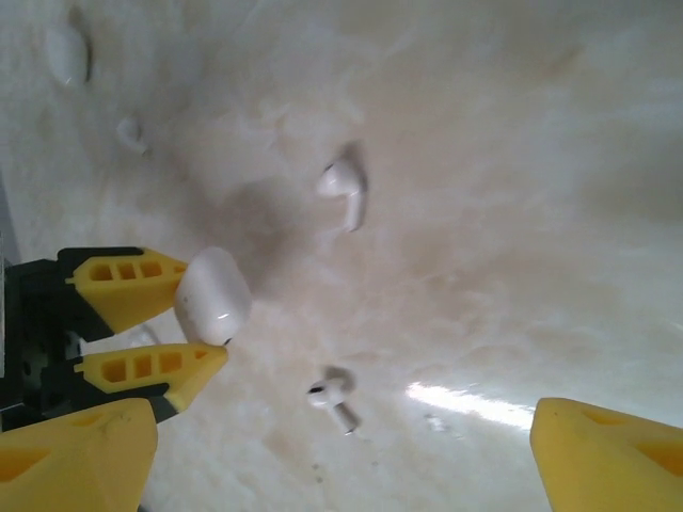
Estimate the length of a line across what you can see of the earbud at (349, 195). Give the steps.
Real size ≈ 2.8 cm
Edge pixels: (327, 167), (364, 214)
Size in the image = √((364 − 327)² + (214 − 167)²) = 60 px
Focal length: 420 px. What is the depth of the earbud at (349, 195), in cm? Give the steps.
Depth = focal length × real size ÷ size in the image = 420 × 2.8 ÷ 60 = 19.6 cm
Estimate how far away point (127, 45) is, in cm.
30.4
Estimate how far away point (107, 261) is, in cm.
21.4
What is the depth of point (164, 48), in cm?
27.4
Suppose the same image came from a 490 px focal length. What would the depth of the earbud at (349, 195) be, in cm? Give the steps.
Depth = focal length × real size ÷ size in the image = 490 × 2.8 ÷ 60 = 22.9 cm
